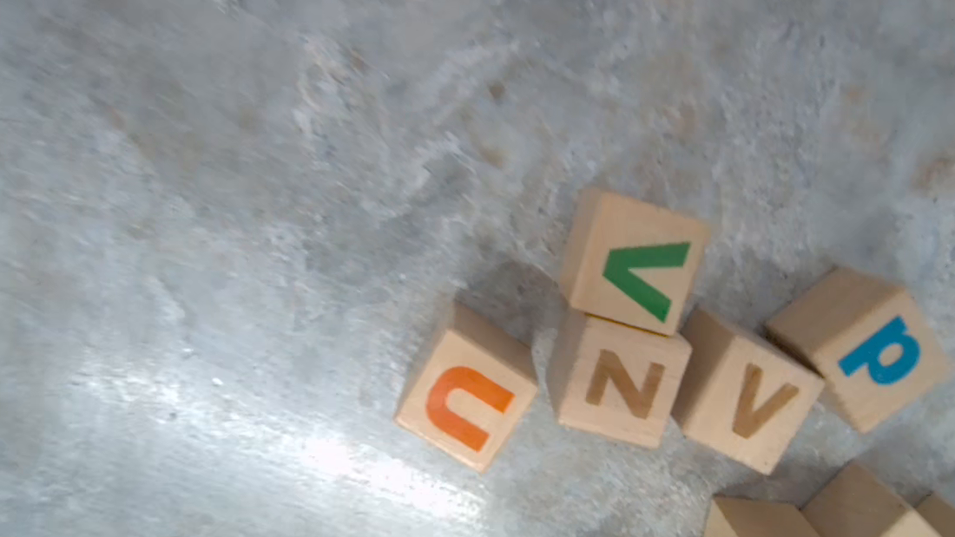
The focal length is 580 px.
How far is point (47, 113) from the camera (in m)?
0.165
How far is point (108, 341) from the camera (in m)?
0.181
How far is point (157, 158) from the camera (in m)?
0.169
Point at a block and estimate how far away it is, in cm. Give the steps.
Pixel: (853, 327)
Opposite edges: (823, 376), (915, 304)
Size in pixels = √((915 − 823)² + (376 − 304)²) = 117 px
Physical size ≈ 3.0 cm
Depth = focal length × physical size ÷ size in pixels = 580 × 3.0 ÷ 117 = 14.9 cm
